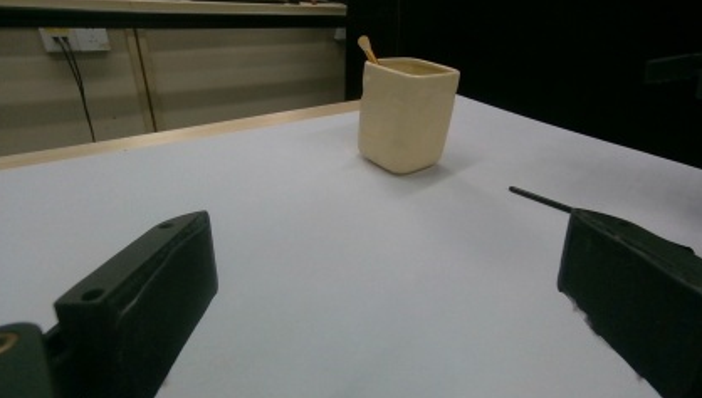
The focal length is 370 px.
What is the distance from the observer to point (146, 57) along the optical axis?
1306 mm

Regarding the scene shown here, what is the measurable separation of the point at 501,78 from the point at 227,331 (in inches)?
45.56

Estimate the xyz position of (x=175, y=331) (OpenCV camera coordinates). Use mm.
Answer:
(-35, 27, 73)

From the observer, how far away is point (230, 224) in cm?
30.7

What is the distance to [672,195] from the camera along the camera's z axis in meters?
0.421

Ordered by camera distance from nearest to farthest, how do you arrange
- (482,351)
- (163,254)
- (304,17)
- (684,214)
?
1. (163,254)
2. (482,351)
3. (684,214)
4. (304,17)

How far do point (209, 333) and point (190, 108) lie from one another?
1468 millimetres

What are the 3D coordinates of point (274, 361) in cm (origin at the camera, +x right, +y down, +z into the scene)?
(-4.2, 9.0, 20.0)

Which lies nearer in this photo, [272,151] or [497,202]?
[497,202]

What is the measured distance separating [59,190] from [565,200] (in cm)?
49.8

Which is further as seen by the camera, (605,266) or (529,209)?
(529,209)

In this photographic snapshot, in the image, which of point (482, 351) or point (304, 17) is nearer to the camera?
point (482, 351)

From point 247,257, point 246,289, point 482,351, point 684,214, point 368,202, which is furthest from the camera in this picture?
point 684,214

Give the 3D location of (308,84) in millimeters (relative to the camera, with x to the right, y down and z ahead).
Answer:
(-212, -565, 1803)

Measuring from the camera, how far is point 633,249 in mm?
73

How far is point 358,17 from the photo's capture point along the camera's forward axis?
4.602ft

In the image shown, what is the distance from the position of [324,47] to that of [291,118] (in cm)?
132.9

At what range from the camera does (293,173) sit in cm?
39.3

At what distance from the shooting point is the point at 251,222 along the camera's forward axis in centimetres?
31.1

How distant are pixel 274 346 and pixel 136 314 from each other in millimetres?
162

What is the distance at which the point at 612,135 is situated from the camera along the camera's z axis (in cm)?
89.5

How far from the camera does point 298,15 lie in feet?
4.084

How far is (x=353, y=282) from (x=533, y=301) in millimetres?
128
